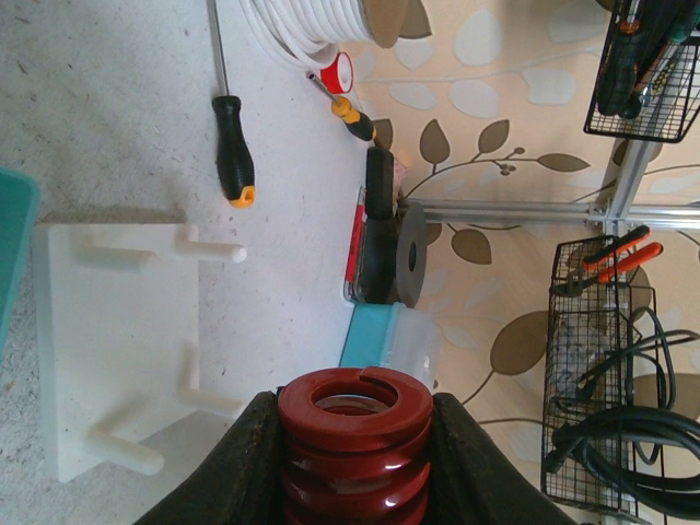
[INFO] measured depth of the white peg board near column 121, row 340: 29.6cm
[INFO] direct distance the spot at pixel column 67, row 423–the white peg board near column 121, row 340: 5.9cm
[INFO] the spot at pixel column 374, row 427 compared to the screwdriver near column 232, row 159, nearer: the spot at pixel column 374, row 427
[INFO] the spot at pixel column 296, row 46 camera range: 44.9cm
[INFO] nearer the camera, the spot at pixel column 197, row 161 or the spot at pixel column 71, row 23: the spot at pixel column 71, row 23
[INFO] camera-to-spot at pixel column 648, row 380 distance: 63.0cm
[INFO] the spot at pixel column 187, row 363 distance from lens: 35.4cm
